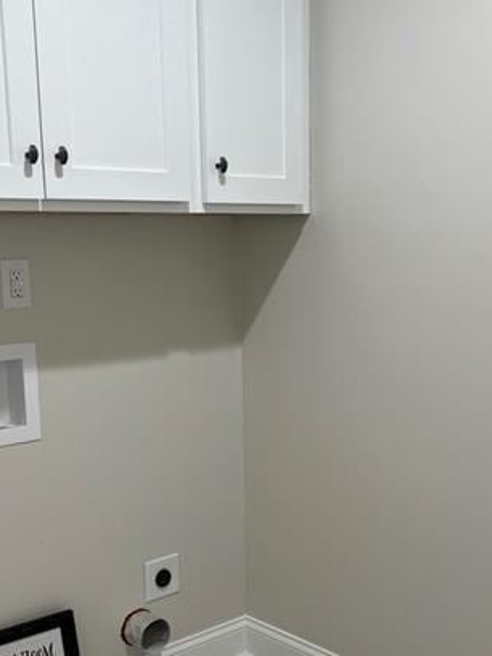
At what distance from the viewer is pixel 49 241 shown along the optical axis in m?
2.53

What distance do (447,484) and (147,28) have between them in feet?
4.46

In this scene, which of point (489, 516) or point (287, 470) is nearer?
point (489, 516)

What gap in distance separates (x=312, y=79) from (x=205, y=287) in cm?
69

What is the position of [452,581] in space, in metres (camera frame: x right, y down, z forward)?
(0.55, 0.67, 2.40)

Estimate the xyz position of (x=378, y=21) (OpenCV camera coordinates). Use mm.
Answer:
(346, -790, 2470)

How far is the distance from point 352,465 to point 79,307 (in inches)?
35.1

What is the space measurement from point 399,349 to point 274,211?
0.53 metres

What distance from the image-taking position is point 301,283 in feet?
9.08

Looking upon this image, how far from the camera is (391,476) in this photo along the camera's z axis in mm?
2542

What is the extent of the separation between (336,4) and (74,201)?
934 millimetres

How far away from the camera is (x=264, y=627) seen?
9.86 feet

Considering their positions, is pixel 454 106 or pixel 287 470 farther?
pixel 287 470

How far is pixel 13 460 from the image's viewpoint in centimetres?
249

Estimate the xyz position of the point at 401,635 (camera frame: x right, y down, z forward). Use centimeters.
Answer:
(44, 87, 255)

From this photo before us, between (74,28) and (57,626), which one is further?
(57,626)

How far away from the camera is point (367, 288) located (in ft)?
8.41

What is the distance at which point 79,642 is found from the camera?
266cm

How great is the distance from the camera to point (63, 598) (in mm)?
2621

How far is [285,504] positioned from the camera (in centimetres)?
290

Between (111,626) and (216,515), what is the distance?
49cm
